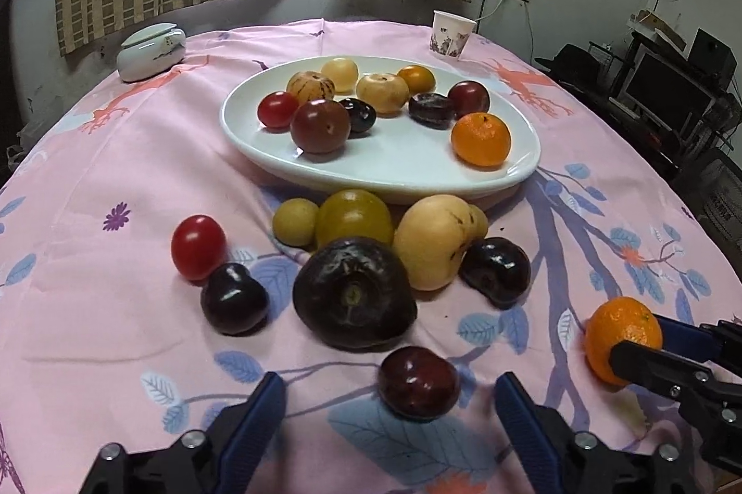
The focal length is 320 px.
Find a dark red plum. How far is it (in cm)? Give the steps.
Location: (419, 384)
Edge pixels: (381, 362), (452, 407)
Apparent size = √((452 − 381)² + (407 − 362)²) = 84 px
True size ≈ 3.1 cm
Distance = focal length × true size / apparent size = 320 × 3.1 / 84 = 11.8 cm
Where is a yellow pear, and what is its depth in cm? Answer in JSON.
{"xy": [434, 240], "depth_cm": 13.0}
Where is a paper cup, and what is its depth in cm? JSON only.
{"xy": [452, 31], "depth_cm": 37.9}
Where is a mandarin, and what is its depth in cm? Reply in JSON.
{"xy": [480, 139], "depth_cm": 20.2}
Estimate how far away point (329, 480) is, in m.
0.103
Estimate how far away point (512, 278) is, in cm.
14.5
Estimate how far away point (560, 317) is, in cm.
16.2
